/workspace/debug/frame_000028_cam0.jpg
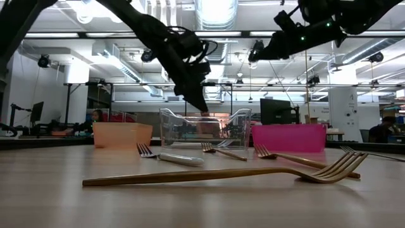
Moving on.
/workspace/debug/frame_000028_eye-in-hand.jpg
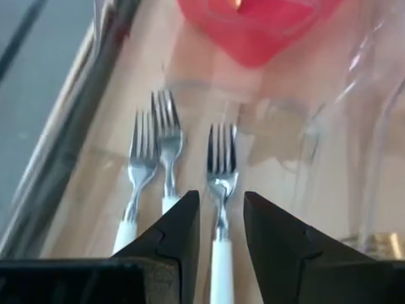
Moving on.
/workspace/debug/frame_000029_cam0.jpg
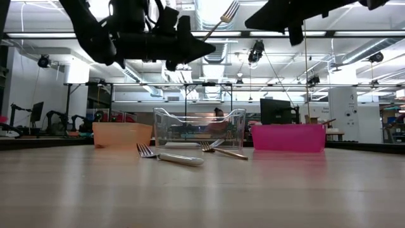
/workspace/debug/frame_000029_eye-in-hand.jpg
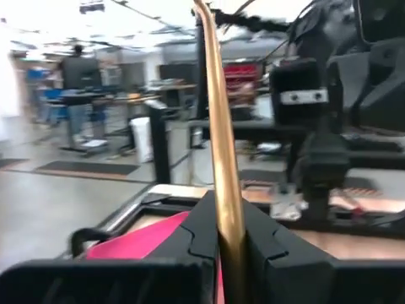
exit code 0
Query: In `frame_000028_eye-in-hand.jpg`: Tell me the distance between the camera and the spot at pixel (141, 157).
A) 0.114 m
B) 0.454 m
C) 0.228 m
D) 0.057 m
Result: C) 0.228 m
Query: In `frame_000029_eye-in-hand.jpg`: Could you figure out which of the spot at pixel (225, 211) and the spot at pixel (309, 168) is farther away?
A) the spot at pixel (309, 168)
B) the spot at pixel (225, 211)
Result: A) the spot at pixel (309, 168)
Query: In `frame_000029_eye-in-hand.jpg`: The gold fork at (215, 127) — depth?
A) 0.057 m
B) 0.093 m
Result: B) 0.093 m
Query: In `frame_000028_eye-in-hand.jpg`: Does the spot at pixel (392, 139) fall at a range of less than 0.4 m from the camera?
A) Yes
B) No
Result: A) Yes
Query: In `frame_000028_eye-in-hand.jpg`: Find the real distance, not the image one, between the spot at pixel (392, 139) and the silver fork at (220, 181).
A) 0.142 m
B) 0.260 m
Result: A) 0.142 m
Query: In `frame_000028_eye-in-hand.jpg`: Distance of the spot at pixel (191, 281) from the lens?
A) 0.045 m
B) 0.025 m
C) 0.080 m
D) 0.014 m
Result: C) 0.080 m
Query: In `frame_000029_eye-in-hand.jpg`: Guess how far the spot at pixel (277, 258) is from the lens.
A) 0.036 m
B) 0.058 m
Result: B) 0.058 m
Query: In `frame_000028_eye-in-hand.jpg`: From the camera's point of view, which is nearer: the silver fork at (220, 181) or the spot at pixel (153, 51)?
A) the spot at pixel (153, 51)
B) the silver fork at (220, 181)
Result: B) the silver fork at (220, 181)
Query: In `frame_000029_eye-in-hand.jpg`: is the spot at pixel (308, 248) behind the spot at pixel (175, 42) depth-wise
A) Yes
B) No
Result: B) No
